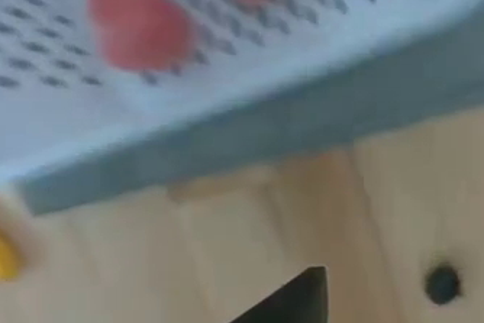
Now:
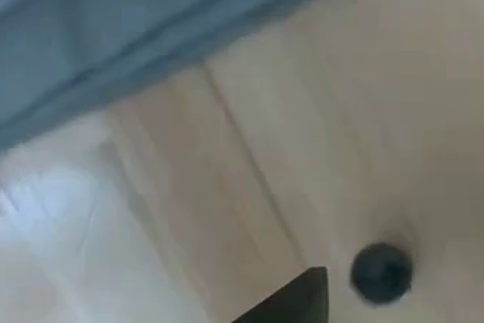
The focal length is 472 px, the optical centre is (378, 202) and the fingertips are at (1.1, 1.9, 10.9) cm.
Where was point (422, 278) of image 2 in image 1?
[470, 284]
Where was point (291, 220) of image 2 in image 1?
[386, 243]
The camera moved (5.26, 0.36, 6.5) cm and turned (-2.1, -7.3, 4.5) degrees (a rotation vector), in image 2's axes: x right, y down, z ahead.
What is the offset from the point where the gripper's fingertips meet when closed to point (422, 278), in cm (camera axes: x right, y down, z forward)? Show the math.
In image 1: (470, 284)
Lens distortion: small
Without the rotation = (470, 284) rotated by (2.1, 7.3, -4.5) degrees = (539, 259)
Shift in x = 539 - 422 = 117 px
Pixels from centre = 539 - 378 = 161 px
Depth = (focal length * move right - pixels from centre * move ahead) / shift = (472 * 5.26 - 161 * 6.5) / 117 = (2482.72 - 1046.5) / 117 = 1436.22 / 117 = 12.3 cm
Right of the camera = (x - centre x) * depth / focal length = (422 - 378) * 12.3 / 472 = 1.1 cm
Down from the camera = (y - centre y) * depth / focal length = (278 - 202) * 12.3 / 472 = 2.0 cm
Offset = (right, down, depth) - fingertips = (1.1, 2.0, 12.3) - (1.1, 1.9, 10.9) = (0.0, 0.1, 1.4) cm
Would the fingertips close on that exact spot? maybe
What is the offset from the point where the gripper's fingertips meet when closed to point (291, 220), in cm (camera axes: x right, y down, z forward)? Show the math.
In image 1: (386, 243)
Lens distortion: small
Without the rotation = (386, 243) rotated by (2.1, 7.3, -4.5) degrees = (449, 223)
Shift in x = 449 - 291 = 158 px
Pixels from centre = 449 - 378 = 71 px
Depth = (focal length * move right - pixels from centre * move ahead) / shift = (472 * 5.26 - 71 * 6.5) / 158 = (2482.72 - 461.5) / 158 = 2021.22 / 158 = 12.8 cm
Right of the camera = (x - centre x) * depth / focal length = (291 - 378) * 12.8 / 472 = -2.4 cm
Down from the camera = (y - centre y) * depth / focal length = (220 - 202) * 12.8 / 472 = 0.5 cm
Offset = (right, down, depth) - fingertips = (-2.4, 0.5, 12.8) - (1.1, 1.9, 10.9) = (-3.5, -1.4, 1.9) cm
Would the fingertips close on that exact spot? no
